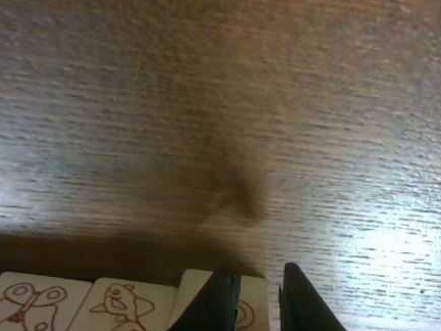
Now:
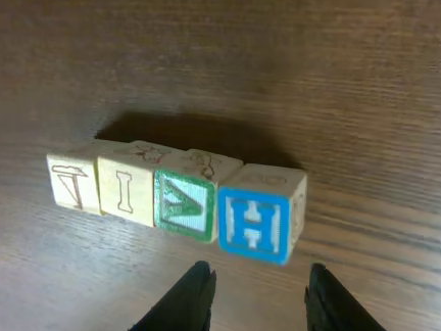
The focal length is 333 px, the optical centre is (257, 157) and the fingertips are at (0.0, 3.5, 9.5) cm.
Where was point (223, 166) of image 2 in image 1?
[157, 316]
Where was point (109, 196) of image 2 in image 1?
out of view
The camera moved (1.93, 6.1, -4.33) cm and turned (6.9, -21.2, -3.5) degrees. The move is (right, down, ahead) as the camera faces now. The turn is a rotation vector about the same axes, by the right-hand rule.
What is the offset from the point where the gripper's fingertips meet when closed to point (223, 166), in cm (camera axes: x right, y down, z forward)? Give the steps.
Match in image 1: (157, 316)
Lens distortion: small
Corrected for the turn = (157, 316) rotated by (-6.9, 21.2, 3.5) degrees = (270, 357)
Parallax in y = 357 - 166 = 191 px
Pixels from centre = 357 - 157 = 200 px
Depth = (focal length · move down - pixels from centre · move ahead) / parallax = (333 · 6.1 - 200 · (-4.33)) / 191 = (2031.3 - (-866)) / 191 = 2897.3 / 191 = 15.2 cm
Right of the camera = (x - centre x) · depth / focal length = (223 - 257) · 15.2 / 333 = -1.6 cm
Down from the camera = (y - centre y) · depth / focal length = (166 - 157) · 15.2 / 333 = 0.4 cm
From the fingertips = (right, down, depth) - fingertips = (-1.6, 0.4, 15.2) - (0.0, 3.5, 9.5) = (-1.6, -3.1, 5.7) cm
Between the fingers? no
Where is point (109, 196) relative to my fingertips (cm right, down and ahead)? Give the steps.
Match in image 1: out of view, so can't triangulate
Depth by eye ≈ 15.6 cm
Right of the camera = (x - centre x) · depth / focal length = (109 - 257) · 15.6 / 333 = -6.9 cm
Down from the camera = (y - centre y) · depth / focal length = (196 - 157) · 15.6 / 333 = 1.8 cm
From the fingertips = (right, down, depth) - fingertips = (-6.9, 1.8, 15.6) - (0.0, 3.5, 9.5) = (-6.9, -1.7, 6.1) cm
Between the fingers? no
